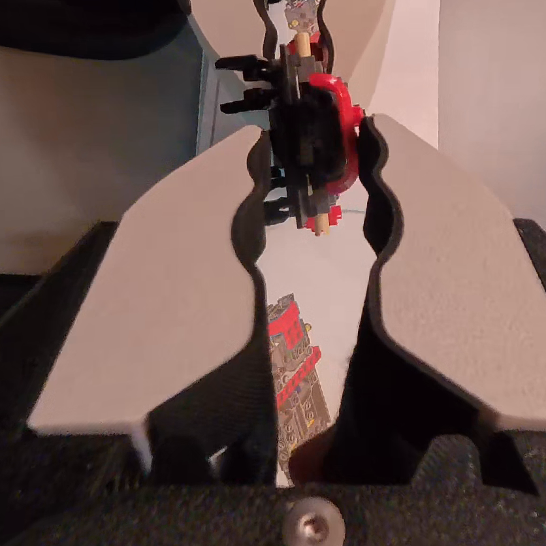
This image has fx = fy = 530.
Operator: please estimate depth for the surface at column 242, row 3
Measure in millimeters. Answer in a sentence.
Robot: From the viewpoint of this photo, the surface at column 242, row 3 is 157 millimetres away.
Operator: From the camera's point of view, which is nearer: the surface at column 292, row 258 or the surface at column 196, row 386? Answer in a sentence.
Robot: Of the surface at column 292, row 258 and the surface at column 196, row 386, the one in front from the camera's view is the surface at column 196, row 386.
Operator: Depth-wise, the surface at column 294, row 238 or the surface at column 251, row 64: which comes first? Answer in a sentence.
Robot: Looking at the surface at column 294, row 238 and the surface at column 251, row 64, what sits nearer the lens is the surface at column 251, row 64.
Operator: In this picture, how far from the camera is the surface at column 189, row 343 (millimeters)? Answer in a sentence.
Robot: Looking through the camera, the surface at column 189, row 343 is about 77 millimetres away.
